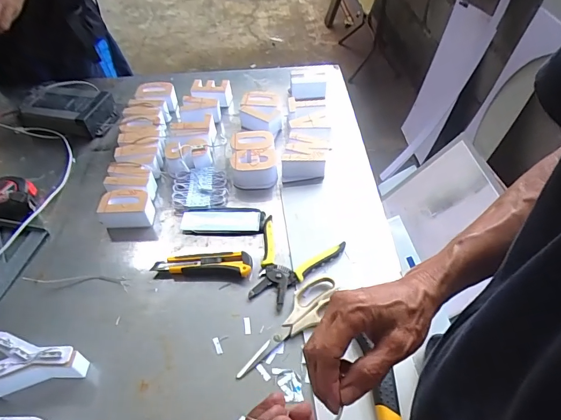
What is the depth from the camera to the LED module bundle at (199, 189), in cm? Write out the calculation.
Edges: (172, 189), (228, 189)
True size parallel to the image plane ≈ 10.5 cm
Apparent size = 228 − 172 = 56 px
Focal length ≈ 390 px
Distance = focal length × true size ÷ apparent size = 390 × 10.5 ÷ 56 = 73.1 cm
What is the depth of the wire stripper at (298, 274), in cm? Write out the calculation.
Edges: (248, 299), (344, 242)
True size parallel to the image plane ≈ 17.8 cm
Apparent size = √((344 − 248)² + (299 − 242)²) = 112 px
Distance = focal length × true size ÷ apparent size = 390 × 17.8 ÷ 112 = 62.0 cm
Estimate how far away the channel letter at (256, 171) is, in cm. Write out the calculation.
Edges: (230, 168), (277, 169)
True size parallel to the image plane ≈ 9.0 cm
Apparent size = √((277 − 230)² + (169 − 168)²) = 47 px
Distance = focal length × true size ÷ apparent size = 390 × 9.0 ÷ 47 = 74.7 cm
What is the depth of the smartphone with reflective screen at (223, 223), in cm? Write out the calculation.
Edges: (181, 221), (264, 221)
True size parallel to the image plane ≈ 14.6 cm
Apparent size = 264 − 181 = 83 px
Distance = focal length × true size ÷ apparent size = 390 × 14.6 ÷ 83 = 68.6 cm
